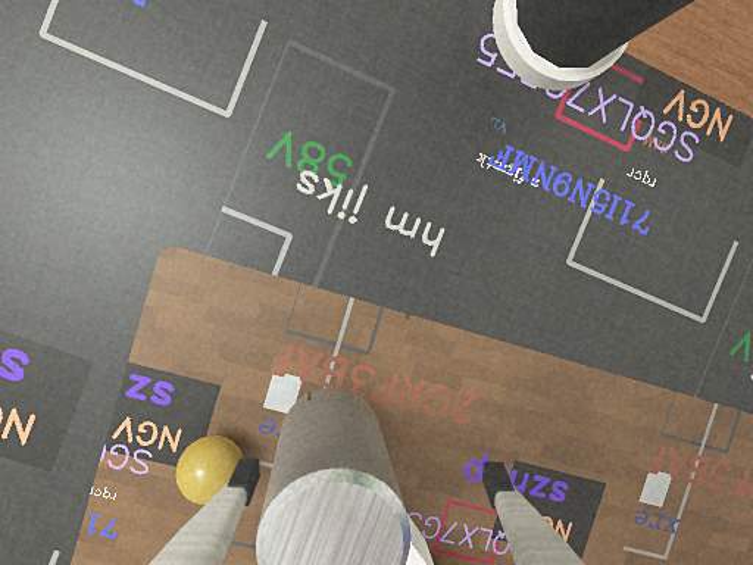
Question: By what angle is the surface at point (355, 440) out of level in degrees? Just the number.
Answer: 90

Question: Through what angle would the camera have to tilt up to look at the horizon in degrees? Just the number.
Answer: 82

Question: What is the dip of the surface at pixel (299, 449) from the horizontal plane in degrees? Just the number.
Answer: 90

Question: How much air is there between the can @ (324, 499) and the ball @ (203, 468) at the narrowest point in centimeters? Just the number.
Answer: 2.2

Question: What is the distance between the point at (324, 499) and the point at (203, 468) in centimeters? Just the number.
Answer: 11.2

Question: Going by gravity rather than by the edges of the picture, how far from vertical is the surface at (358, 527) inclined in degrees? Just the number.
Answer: 90

